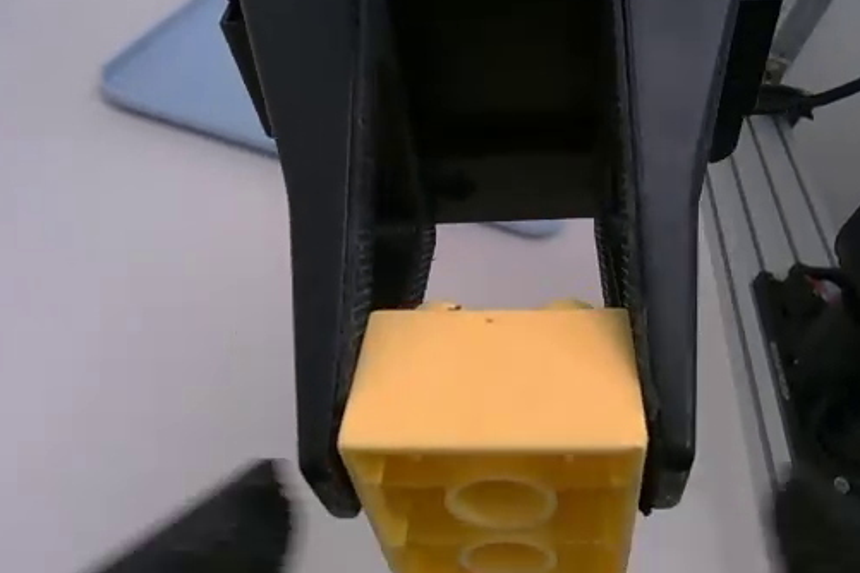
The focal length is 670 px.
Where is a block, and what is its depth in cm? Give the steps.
Pixel: (503, 383)
Opposite edges: (342, 459), (644, 459)
Size in the image = 644 - 342 = 302 px
True size ≈ 3.0 cm
Distance from the camera = focal length * true size / size in the image = 670 * 3.0 / 302 = 6.7 cm
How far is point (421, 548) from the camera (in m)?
0.081
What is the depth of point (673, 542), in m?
0.387
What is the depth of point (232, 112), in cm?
53.5
